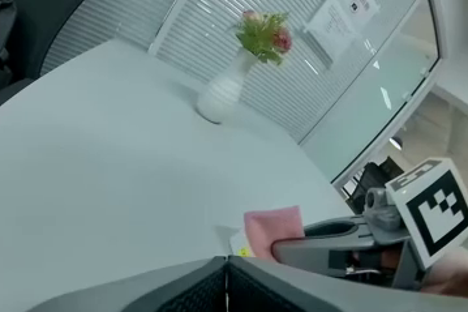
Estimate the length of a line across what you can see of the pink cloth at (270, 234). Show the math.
True size: about 6.2 cm
Edge pixels: (247, 237), (303, 231)
Size in the image = sqrt((303 - 247)^2 + (237 - 231)^2) = 56 px
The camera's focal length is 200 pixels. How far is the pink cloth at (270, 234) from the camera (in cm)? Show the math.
Distance = focal length * true size / size in the image = 200 * 6.2 / 56 = 22.1 cm
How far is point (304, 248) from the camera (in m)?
0.176
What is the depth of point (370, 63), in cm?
111.3
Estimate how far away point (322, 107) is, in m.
1.248
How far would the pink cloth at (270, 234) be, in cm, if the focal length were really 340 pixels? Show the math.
Distance = focal length * true size / size in the image = 340 * 6.2 / 56 = 37.6 cm
